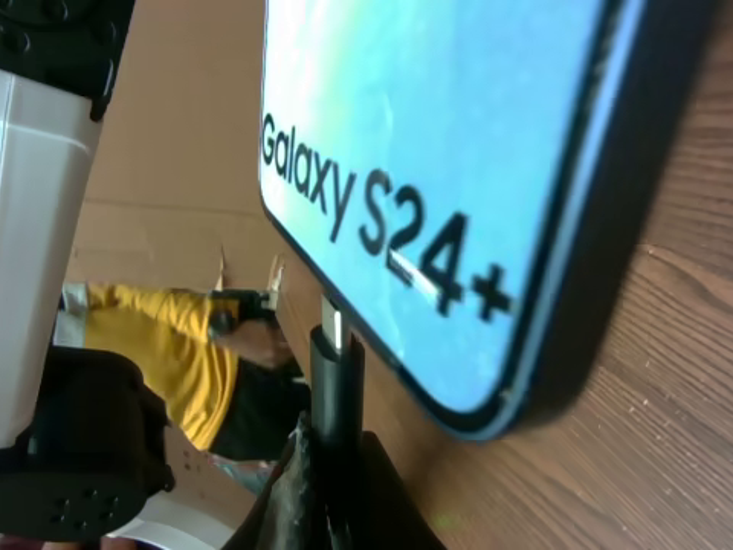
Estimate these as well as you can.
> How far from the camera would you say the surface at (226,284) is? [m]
It's 0.924m away.
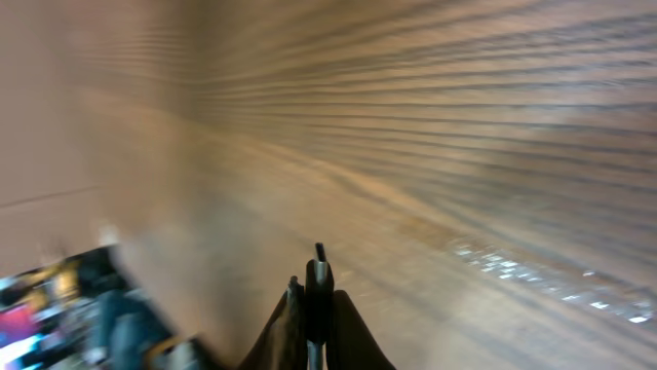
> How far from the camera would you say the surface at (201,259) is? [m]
It's 0.439m away.
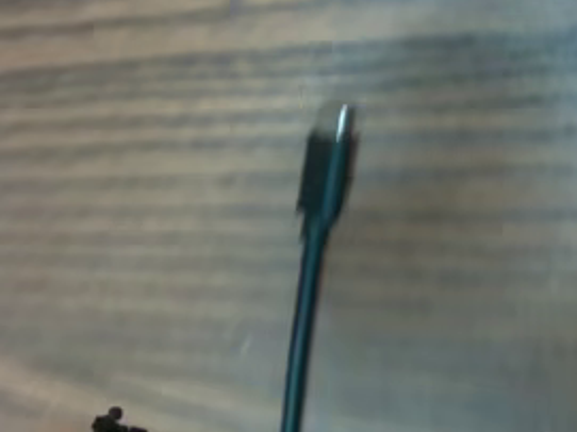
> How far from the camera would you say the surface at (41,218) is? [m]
It's 0.194m away.
